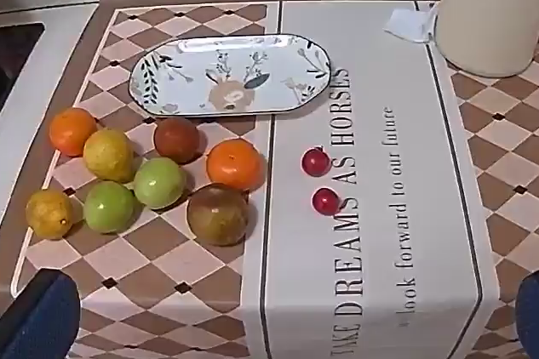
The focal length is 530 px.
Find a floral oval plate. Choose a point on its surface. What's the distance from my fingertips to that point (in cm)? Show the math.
Where the fingertips would meet: at (301, 267), depth: about 12.9 cm
Floral oval plate: at (213, 76), depth: about 73.5 cm
Forward = object depth - fingertip depth = 73.5 - 12.9 = 60.6 cm
Right of the fingertips: about -11.9 cm
Down from the fingertips: about -10.1 cm
Straight-line distance = sqrt(forward^2 + right^2 + down^2) = sqrt(60.6^2 + (-11.9)^2 + (-10.1)^2) = 62.6 cm
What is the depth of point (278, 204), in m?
0.60
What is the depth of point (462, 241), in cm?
55.3
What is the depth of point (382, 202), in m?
0.59
